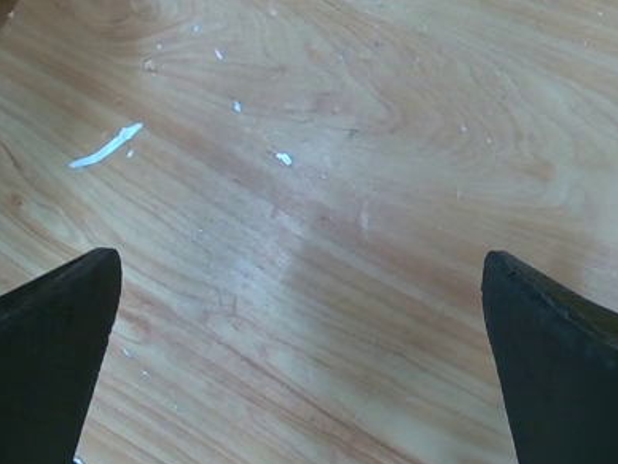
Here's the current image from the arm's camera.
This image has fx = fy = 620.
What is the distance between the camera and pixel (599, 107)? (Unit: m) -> Looks like 0.190 m.
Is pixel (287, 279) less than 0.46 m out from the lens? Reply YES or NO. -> YES
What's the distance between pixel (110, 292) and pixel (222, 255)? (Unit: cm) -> The distance is about 7.6 cm.
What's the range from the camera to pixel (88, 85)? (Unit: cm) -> Maybe 23.9 cm.
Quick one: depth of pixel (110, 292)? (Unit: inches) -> 5.9 in, roughly.
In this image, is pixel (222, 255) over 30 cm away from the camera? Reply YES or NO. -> NO
